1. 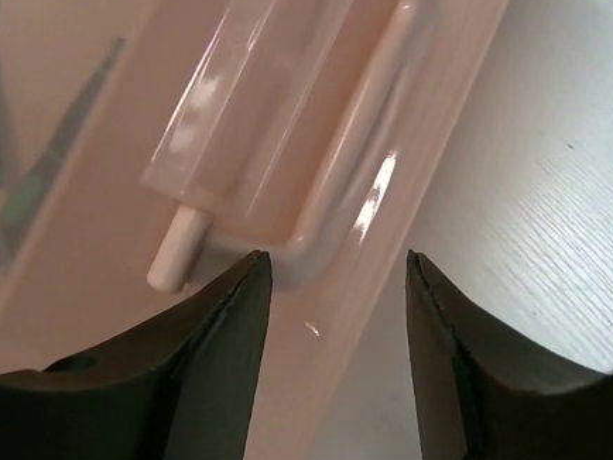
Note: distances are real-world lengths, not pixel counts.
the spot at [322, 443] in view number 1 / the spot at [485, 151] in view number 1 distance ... 21.6 centimetres.
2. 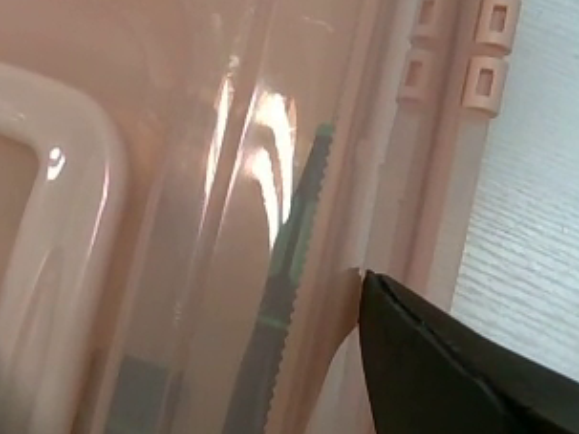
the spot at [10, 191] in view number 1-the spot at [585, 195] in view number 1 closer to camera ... The spot at [10, 191] in view number 1.
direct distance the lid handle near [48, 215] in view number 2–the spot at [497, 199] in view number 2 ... 23.4 centimetres.
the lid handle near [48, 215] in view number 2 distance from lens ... 13.6 centimetres.
